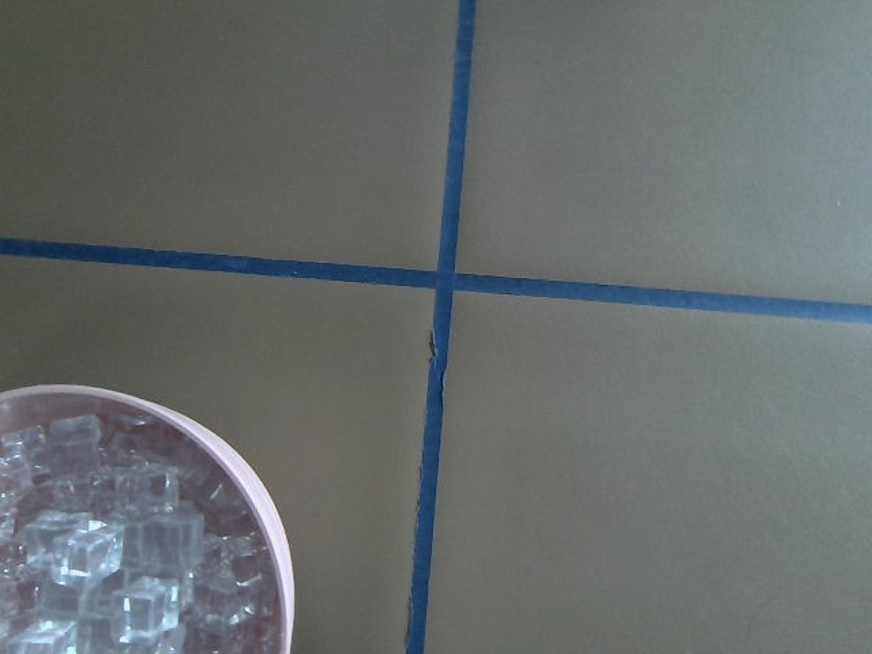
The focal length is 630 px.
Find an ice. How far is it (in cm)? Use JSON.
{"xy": [146, 605], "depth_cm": 30.5}
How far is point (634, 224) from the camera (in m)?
0.36
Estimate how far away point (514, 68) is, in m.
0.37
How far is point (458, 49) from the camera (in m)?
0.37
